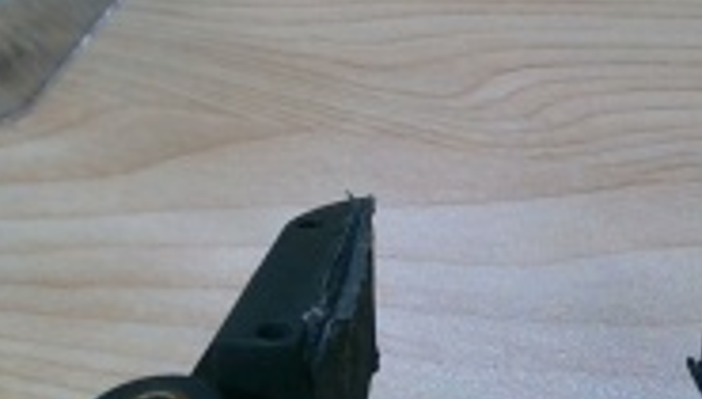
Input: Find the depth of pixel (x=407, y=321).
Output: Approximately 160mm
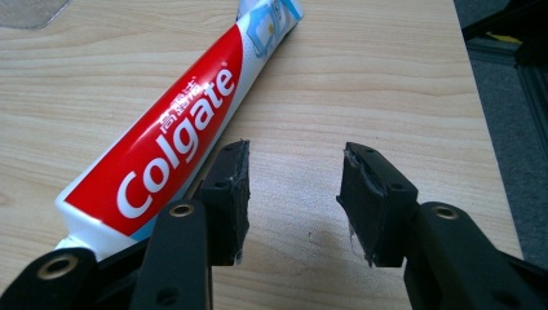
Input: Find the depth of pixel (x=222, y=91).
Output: Approximately 121mm
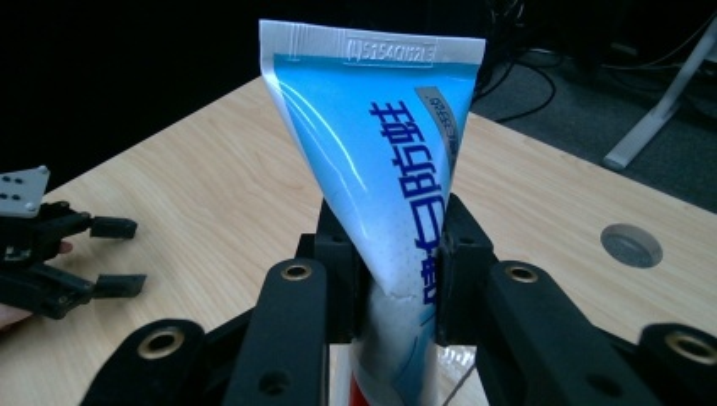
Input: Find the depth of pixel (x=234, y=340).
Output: Approximately 67mm
